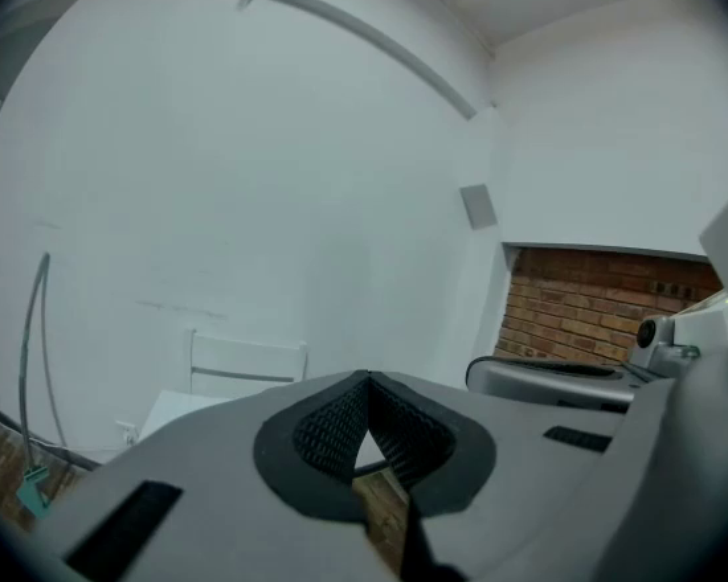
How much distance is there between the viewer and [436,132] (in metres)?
0.725

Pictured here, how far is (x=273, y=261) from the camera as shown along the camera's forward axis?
53.2cm

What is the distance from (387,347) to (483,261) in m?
0.620

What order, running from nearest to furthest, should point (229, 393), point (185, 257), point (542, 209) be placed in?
point (185, 257), point (229, 393), point (542, 209)

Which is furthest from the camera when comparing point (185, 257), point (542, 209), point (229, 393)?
point (542, 209)

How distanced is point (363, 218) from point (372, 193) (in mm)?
98

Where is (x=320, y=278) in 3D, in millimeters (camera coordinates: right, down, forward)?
(-134, -38, 611)

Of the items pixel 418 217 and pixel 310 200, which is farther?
pixel 418 217

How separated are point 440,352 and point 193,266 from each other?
1.071 metres

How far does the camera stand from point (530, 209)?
726mm

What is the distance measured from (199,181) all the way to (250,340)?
1.510 feet

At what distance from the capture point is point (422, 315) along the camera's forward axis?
86.5 cm

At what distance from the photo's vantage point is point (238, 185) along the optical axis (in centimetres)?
44.4

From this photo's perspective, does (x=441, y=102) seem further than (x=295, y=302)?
Yes

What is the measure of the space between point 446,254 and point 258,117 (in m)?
0.891

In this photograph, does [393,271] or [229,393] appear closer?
[229,393]

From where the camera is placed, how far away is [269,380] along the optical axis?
0.549 meters

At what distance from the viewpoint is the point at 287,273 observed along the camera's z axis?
559 mm

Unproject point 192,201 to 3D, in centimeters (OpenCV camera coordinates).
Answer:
(-44.6, -22.4, 39.5)

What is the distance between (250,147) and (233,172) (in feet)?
0.288

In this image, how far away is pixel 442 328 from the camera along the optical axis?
956mm

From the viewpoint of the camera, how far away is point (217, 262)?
0.460 metres

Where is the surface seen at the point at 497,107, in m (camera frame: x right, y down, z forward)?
(0.842, -1.138, 0.819)
